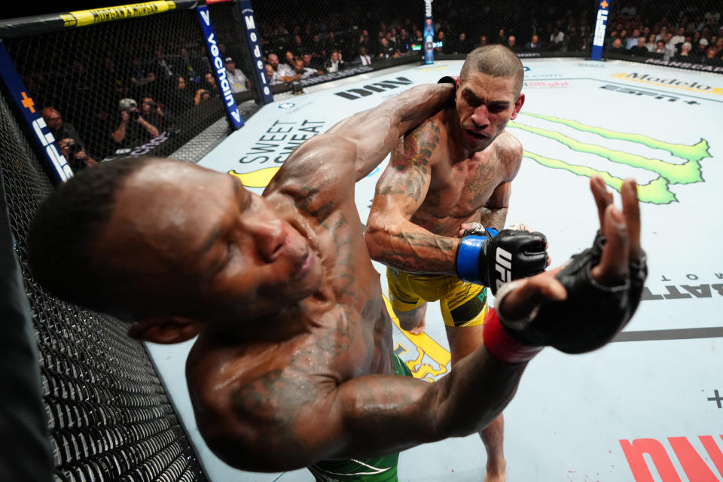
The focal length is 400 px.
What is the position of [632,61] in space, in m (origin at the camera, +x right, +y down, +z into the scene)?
(5.37, -3.56, 7.96)

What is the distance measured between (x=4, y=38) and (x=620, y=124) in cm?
643

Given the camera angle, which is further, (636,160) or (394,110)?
(636,160)

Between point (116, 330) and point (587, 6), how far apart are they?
1197 centimetres

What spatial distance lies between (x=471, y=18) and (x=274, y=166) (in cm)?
847

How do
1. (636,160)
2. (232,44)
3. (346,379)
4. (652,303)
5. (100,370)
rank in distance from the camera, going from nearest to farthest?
(346,379) → (100,370) → (652,303) → (636,160) → (232,44)

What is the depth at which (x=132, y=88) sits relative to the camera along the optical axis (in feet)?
19.8

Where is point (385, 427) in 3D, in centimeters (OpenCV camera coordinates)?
(5, 41, 88)

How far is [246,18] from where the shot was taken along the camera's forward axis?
646 cm

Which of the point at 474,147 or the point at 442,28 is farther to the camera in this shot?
the point at 442,28

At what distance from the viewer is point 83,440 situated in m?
1.10

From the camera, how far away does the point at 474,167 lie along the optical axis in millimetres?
1841

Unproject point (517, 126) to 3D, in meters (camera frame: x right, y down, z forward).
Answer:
(2.05, -1.50, 5.28)

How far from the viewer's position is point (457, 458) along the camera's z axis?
1.94 m

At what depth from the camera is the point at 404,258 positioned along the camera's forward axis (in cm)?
140

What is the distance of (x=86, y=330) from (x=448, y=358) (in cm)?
189

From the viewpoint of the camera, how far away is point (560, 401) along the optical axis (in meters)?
2.11

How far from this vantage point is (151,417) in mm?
1783

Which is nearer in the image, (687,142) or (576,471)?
(576,471)

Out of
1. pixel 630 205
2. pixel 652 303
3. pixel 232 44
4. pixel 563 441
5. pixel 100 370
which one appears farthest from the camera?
pixel 232 44

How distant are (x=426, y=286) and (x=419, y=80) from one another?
23.6ft

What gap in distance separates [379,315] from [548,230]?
2.62 meters

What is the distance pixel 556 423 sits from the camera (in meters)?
2.01
